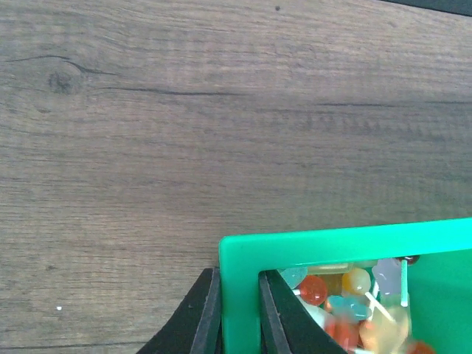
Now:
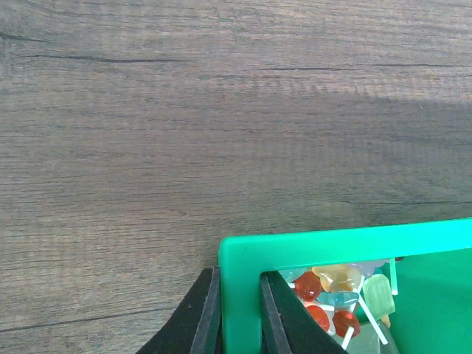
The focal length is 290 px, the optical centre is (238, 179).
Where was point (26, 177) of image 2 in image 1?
[93, 201]
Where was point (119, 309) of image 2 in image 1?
hidden
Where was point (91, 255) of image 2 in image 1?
[147, 279]
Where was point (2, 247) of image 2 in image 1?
[69, 266]
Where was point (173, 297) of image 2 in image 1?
hidden
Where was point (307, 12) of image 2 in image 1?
[361, 49]
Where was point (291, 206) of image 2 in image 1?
hidden
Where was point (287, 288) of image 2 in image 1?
on the gripper
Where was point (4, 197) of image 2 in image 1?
[73, 218]
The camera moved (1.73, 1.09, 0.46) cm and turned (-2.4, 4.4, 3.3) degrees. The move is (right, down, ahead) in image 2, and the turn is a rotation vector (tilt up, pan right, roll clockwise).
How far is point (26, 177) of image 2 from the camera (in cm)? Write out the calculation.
Same point in image 1: (93, 201)
Lens distortion: small
Without the rotation = (93, 201) rotated by (2.4, -4.4, -3.3) degrees = (66, 199)
Parallax in x = 66 - 26 = 40 px
Pixels from centre = 66 - 238 = -172 px
Depth = (focal length * move right - pixels from centre * move ahead) / parallax = (290 * 1.73 - (-172) * 0.46) / 40 = (501.7 - (-79.12)) / 40 = 580.82 / 40 = 14.5 cm
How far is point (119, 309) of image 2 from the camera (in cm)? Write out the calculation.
Same point in image 1: hidden, so can't triangulate
Estimated depth ~ 14.1 cm
